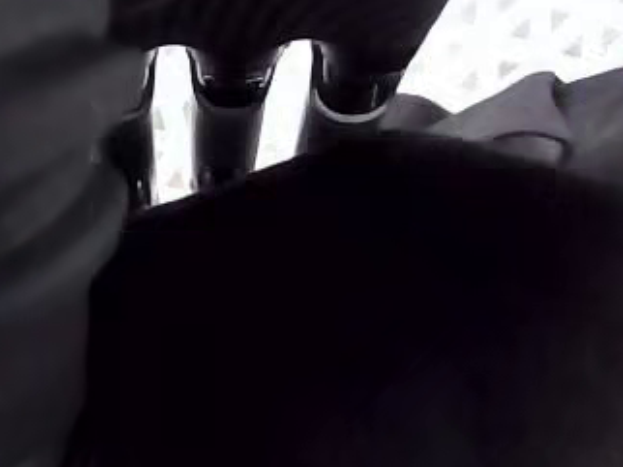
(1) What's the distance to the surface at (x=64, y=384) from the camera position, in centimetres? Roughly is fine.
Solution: 7 centimetres
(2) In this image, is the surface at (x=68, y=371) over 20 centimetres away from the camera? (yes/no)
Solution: no
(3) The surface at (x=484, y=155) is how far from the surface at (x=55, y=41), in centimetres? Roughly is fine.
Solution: 7 centimetres
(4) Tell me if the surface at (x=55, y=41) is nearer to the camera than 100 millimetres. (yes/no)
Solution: yes
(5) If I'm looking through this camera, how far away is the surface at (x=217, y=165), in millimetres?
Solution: 129 millimetres
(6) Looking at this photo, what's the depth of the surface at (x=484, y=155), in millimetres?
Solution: 103 millimetres
